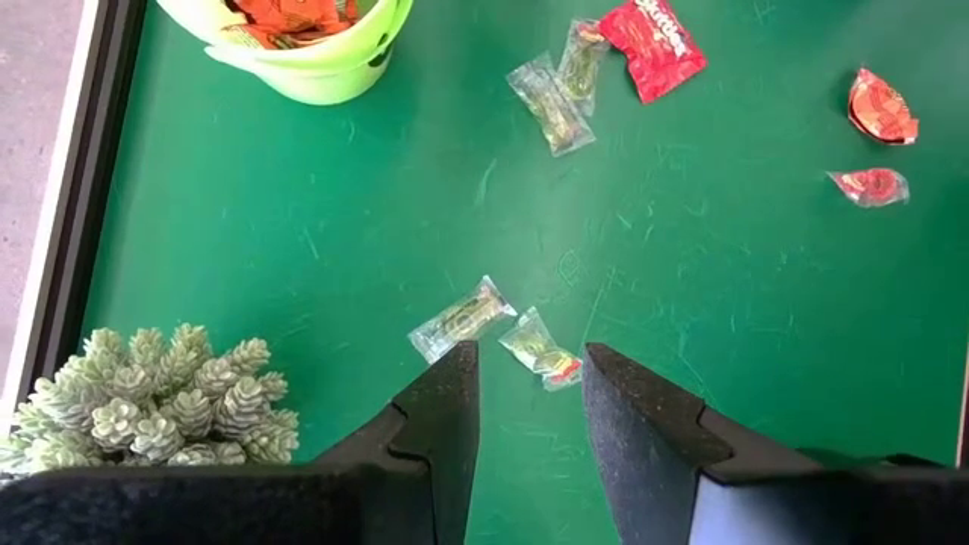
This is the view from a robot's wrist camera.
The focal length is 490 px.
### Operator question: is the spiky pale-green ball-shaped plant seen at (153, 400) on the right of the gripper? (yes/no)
No

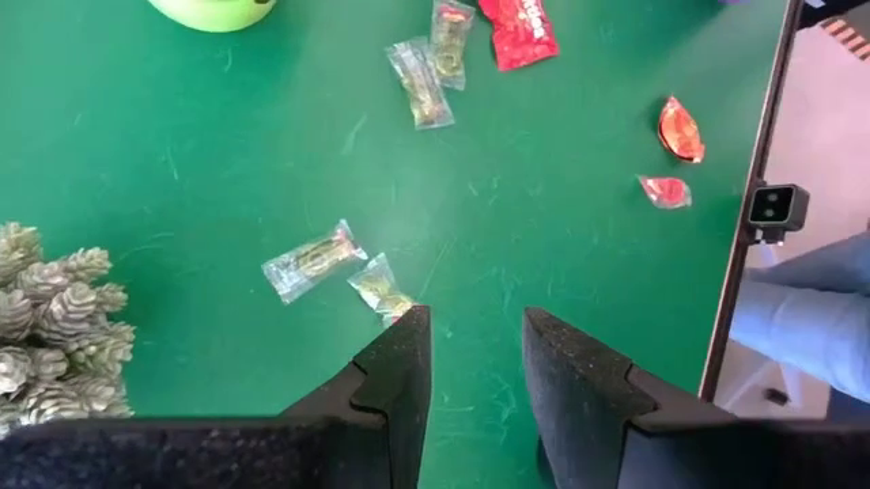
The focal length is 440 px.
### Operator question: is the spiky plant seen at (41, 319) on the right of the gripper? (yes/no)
No

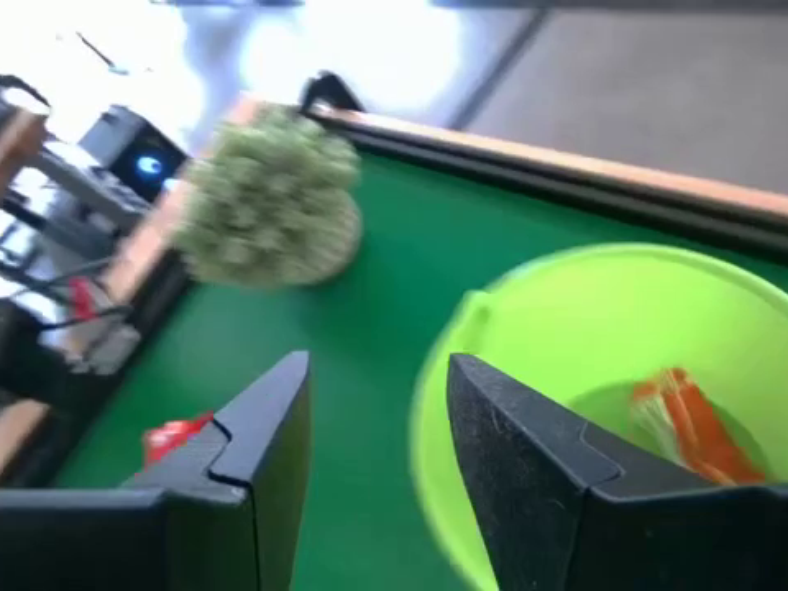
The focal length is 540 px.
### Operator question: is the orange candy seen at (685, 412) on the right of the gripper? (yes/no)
Yes

